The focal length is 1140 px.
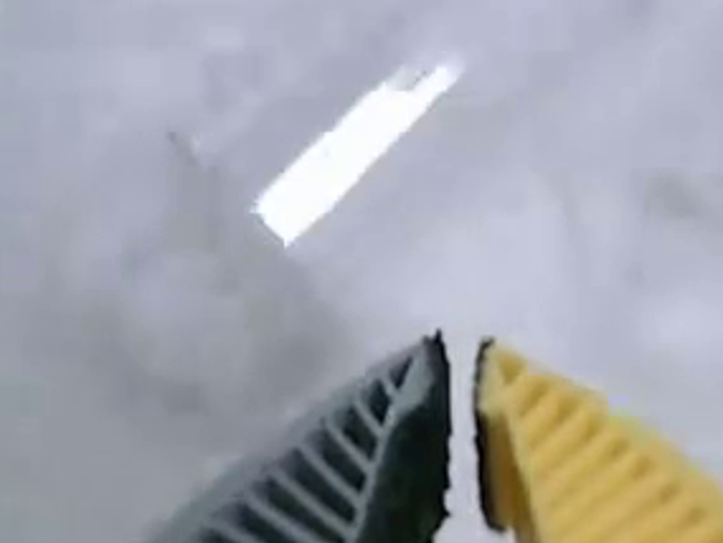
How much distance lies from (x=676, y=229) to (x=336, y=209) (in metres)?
0.065

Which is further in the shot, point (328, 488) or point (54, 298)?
point (54, 298)

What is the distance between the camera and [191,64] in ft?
0.790

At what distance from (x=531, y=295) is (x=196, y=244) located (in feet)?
0.216

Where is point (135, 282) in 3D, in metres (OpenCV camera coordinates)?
(-0.042, 0.002, 0.228)

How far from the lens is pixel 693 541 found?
0.326ft

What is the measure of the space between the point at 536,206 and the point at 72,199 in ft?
0.302

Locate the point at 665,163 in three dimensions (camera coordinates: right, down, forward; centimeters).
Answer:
(5.7, -2.0, 21.1)

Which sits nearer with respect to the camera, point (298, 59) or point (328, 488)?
point (328, 488)

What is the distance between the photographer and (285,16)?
0.240 meters

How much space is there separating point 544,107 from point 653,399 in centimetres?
6.1

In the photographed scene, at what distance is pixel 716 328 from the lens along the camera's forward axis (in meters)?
0.199

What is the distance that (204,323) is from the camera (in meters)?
0.222

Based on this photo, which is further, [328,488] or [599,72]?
[599,72]

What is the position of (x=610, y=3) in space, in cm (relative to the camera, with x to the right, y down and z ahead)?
(5.0, -5.4, 22.4)

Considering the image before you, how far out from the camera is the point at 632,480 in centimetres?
10.8

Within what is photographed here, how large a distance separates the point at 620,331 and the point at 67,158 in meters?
0.116

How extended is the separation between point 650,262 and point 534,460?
0.332ft

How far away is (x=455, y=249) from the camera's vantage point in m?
0.215

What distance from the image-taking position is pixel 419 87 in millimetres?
228

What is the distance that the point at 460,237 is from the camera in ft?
0.708
